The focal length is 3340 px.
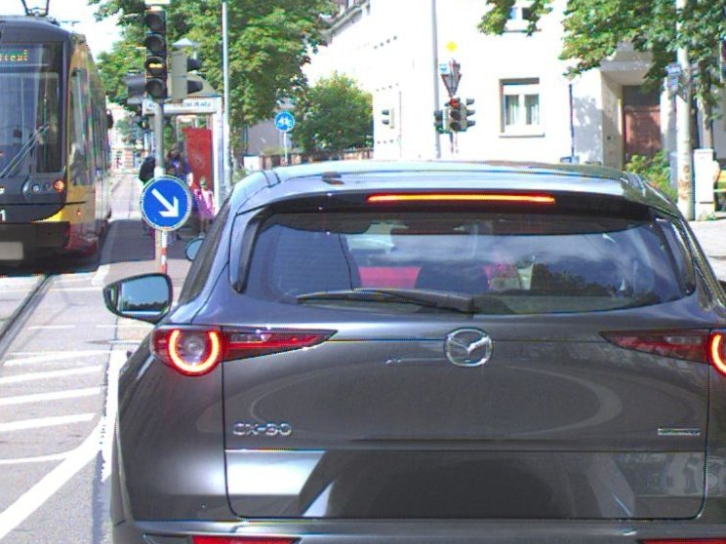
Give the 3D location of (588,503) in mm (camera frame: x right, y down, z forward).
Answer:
(555, 566, 8234)

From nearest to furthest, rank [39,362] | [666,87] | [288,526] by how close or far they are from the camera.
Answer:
[288,526]
[39,362]
[666,87]

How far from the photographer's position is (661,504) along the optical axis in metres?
8.08

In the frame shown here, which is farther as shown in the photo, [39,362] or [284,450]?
[39,362]

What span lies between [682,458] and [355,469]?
796 mm

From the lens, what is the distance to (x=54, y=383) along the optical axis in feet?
74.2

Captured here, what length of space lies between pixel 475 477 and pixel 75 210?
36.3m

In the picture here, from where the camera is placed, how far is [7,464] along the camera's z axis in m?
16.6

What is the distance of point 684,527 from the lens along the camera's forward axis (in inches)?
320

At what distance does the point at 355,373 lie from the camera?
26.5 ft

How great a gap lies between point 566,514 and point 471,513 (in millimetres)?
233

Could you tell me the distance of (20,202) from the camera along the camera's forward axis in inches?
1757

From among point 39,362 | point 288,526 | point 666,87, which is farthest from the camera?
point 666,87

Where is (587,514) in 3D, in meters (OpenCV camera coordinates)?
(0.55, 0.58, 8.12)

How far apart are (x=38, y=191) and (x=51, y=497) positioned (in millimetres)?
29094

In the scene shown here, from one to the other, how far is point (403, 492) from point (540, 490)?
35 cm

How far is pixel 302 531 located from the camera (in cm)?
808

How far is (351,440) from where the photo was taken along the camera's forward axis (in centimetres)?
810

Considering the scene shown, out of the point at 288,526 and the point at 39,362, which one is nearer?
the point at 288,526

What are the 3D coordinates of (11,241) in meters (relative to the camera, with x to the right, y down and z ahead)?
(-4.61, -0.40, 43.85)

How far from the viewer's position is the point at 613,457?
8.14 metres

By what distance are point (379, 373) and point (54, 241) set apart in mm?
36220
